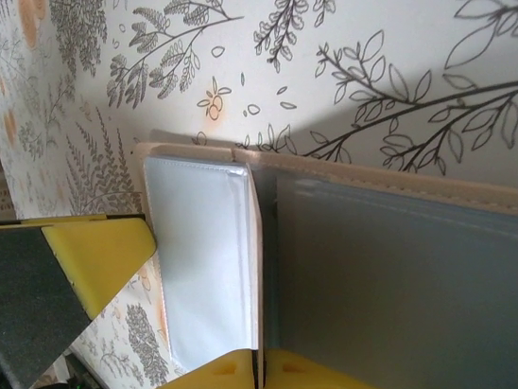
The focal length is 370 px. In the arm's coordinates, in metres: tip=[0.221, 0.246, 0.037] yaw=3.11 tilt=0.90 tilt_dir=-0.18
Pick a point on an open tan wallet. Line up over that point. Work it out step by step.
Open tan wallet: at (421, 302)
Where the gripper would land: (315, 335)
Gap right in the picture ~ 0.028 m
Gap up in the picture ~ 0.022 m
Picture right, in the arm's axes = (cos(yaw), sin(yaw)) = (cos(3.11), sin(3.11)) = (-1.000, 0.032)
Picture up, in the arm's axes = (-sin(yaw), cos(yaw)) = (-0.032, -1.000)
Move = gap right * picture right + gap up * picture up = 0.028 * (-1.000, 0.032) + 0.022 * (-0.032, -1.000) = (-0.029, -0.021) m
New position = tip + move = (0.221, 0.246) + (-0.029, -0.021) = (0.192, 0.225) m
Length of the move = sqrt((-0.029)**2 + (-0.021)**2) = 0.036 m
Already lined up (within 0.02 m)? 0.036 >= 0.02, so no
